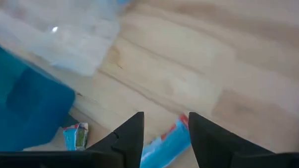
(1) How far away along the pointing direction is the blue bar seen at x=165, y=144 from the gripper fingertips?
Solution: 7.9 cm
